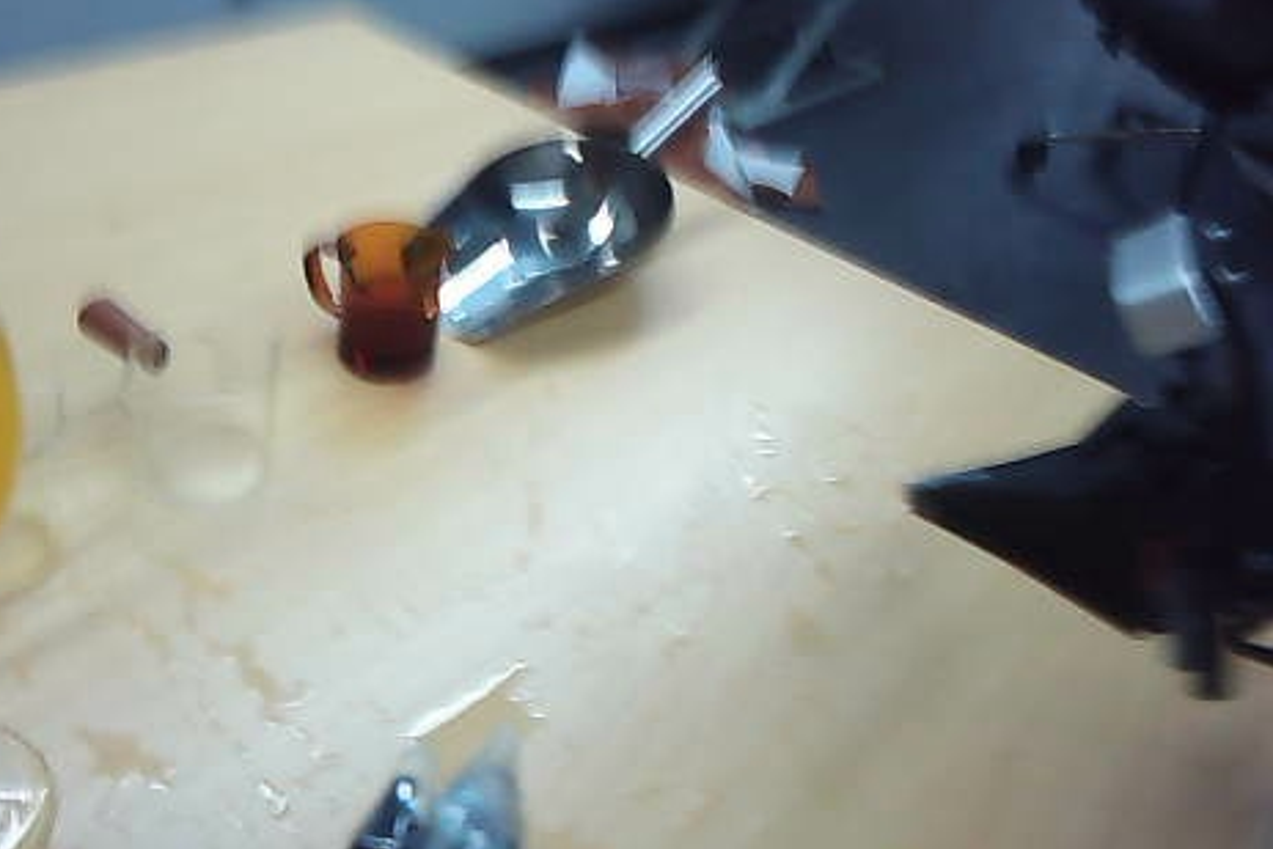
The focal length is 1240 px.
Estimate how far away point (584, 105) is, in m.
2.68
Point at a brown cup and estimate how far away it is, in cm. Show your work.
Pixel: (383, 265)
Endpoints: (376, 223), (376, 377)
Size in pixels = 377 − 223 = 154 px
Actual size ≈ 7.6 cm
Distance = focal length × actual size / size in pixels = 1240 × 7.6 / 154 = 61.2 cm
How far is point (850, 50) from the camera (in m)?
3.23
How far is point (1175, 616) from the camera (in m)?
0.38
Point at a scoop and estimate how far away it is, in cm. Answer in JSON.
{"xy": [562, 215], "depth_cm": 72.4}
